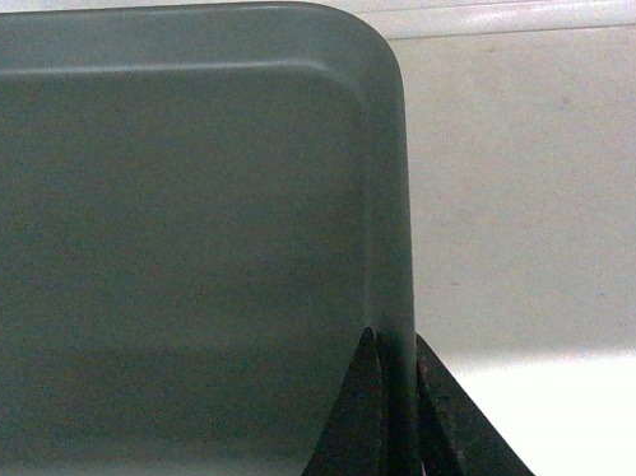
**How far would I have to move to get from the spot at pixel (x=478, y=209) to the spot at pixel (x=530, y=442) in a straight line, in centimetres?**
~10.7 cm.

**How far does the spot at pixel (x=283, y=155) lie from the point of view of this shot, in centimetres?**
~14.1 cm.

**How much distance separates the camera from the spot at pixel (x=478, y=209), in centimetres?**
~24.0 cm.

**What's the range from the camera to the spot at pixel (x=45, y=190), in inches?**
~5.4 in.

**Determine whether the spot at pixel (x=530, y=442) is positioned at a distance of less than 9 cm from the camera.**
No.

